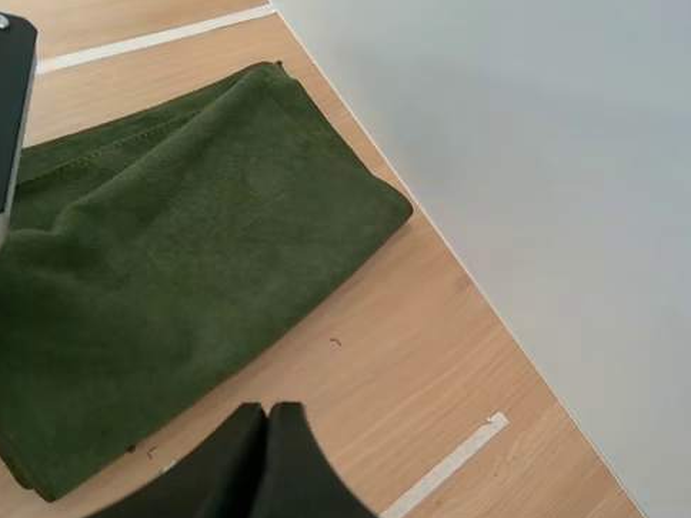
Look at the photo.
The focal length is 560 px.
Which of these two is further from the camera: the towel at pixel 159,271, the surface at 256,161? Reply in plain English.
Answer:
Of the two, the towel at pixel 159,271 and the surface at 256,161, the farther is the surface at 256,161.
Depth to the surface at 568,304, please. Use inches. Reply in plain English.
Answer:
In this image, the depth of the surface at 568,304 is roughly 17.0 in.
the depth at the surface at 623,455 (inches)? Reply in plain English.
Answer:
The depth of the surface at 623,455 is 17.9 in.
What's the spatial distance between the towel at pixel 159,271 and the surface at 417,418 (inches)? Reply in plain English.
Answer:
The Euclidean distance from the towel at pixel 159,271 to the surface at 417,418 measures 8.9 in.
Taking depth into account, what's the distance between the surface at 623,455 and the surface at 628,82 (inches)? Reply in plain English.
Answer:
The actual distance between the surface at 623,455 and the surface at 628,82 is close to 11.9 in.
